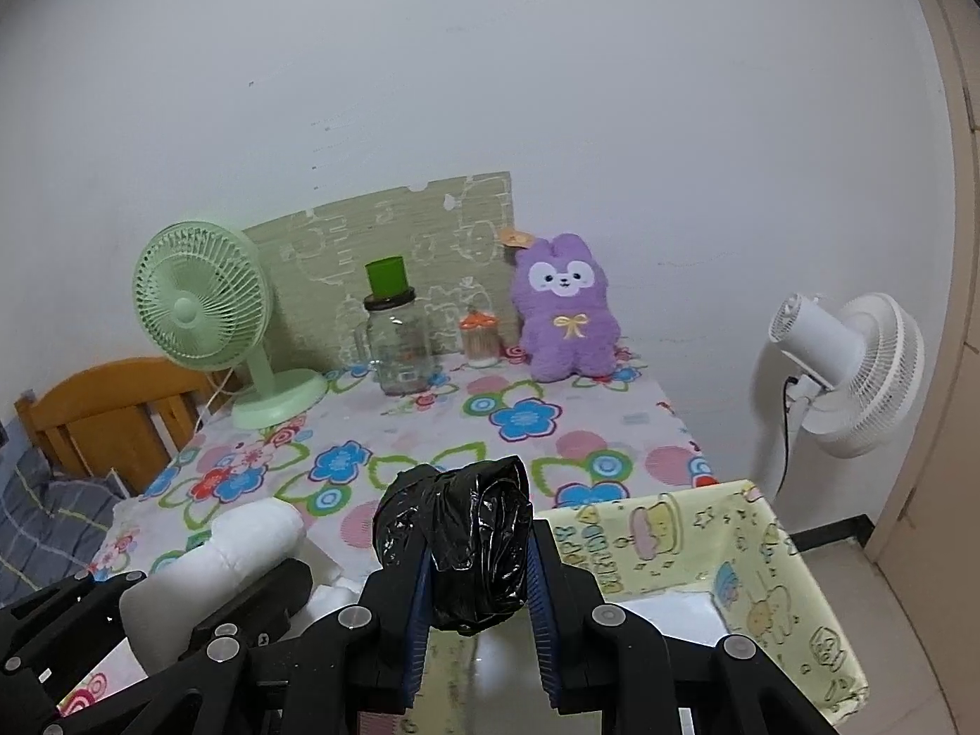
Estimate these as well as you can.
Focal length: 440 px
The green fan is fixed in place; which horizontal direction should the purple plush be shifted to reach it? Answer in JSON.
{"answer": "left"}

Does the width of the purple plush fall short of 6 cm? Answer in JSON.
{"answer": false}

